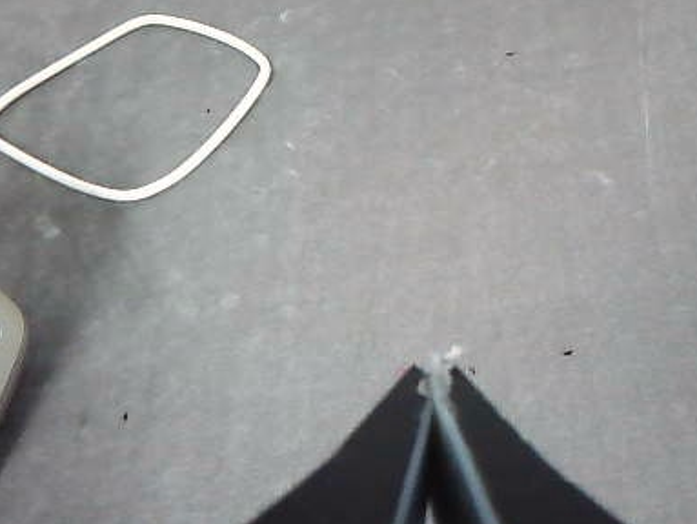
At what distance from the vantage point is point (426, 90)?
56.5 centimetres

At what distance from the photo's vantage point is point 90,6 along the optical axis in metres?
0.710

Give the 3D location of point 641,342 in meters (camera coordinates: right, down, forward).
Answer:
(0.155, 0.043, 0.422)

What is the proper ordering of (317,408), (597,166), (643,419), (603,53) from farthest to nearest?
(603,53) → (597,166) → (317,408) → (643,419)

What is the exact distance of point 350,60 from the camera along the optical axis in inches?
23.63

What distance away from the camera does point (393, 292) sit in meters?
0.479

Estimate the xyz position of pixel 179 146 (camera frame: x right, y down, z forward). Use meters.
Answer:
(-0.117, -0.081, 0.590)

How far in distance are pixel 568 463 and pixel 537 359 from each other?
0.191ft

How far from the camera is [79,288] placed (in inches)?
21.18

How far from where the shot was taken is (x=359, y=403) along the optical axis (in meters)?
0.446

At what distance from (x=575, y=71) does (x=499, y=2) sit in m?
0.097

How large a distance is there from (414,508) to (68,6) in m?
0.704

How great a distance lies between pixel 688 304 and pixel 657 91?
161 mm

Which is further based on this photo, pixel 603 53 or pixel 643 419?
pixel 603 53

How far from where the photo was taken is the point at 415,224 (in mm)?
503

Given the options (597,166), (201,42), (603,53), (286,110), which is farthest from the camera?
(201,42)

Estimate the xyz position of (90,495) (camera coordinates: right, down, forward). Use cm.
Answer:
(-13.3, 12.1, 45.6)

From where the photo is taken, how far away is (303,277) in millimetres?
501

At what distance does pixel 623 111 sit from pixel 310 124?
8.37 inches

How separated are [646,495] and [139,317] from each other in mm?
306

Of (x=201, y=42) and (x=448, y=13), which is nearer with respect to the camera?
(x=448, y=13)

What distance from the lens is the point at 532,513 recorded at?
0.277ft

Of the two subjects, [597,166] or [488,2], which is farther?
[488,2]
